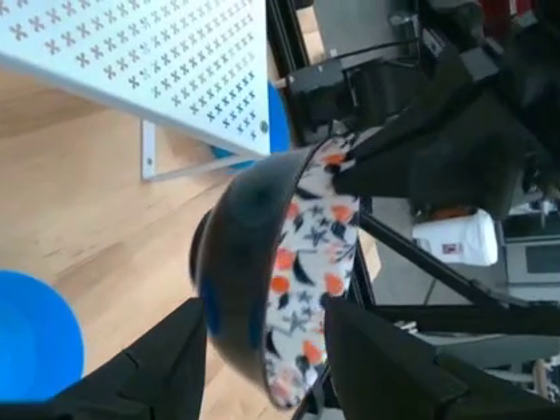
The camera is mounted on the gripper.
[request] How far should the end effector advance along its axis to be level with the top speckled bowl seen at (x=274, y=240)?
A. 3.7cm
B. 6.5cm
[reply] A
